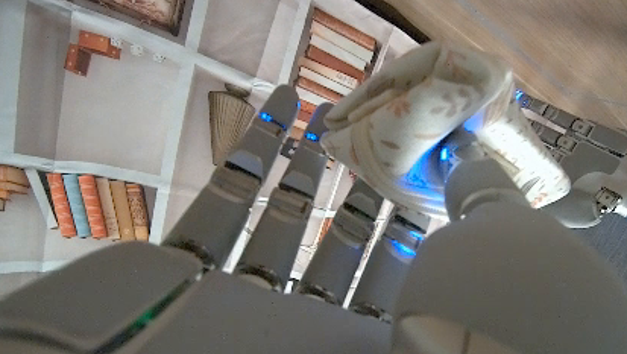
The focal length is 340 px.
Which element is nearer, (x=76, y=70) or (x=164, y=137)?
(x=76, y=70)

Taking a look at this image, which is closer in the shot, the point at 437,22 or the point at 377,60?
the point at 437,22

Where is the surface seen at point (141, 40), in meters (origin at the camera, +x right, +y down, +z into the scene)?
(-0.243, -0.181, 0.568)

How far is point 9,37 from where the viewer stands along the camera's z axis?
511 millimetres

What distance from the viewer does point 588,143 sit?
398 mm

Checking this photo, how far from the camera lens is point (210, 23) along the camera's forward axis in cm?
58.4

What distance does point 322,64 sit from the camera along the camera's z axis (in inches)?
25.95

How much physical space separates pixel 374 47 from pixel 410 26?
0.11 m

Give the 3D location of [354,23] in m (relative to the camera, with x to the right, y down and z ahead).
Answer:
(0.082, -0.260, 0.646)

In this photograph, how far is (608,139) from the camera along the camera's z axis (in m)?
0.38

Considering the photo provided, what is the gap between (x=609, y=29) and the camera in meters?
0.35

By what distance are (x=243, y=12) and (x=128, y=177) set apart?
0.31 meters

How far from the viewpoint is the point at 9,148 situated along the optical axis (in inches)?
21.33

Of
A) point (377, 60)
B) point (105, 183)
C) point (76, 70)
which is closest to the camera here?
point (76, 70)

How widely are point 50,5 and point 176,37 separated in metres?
0.14

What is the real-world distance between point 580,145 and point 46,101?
0.73 meters

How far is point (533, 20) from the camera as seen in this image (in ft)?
1.39

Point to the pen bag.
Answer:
(416,97)
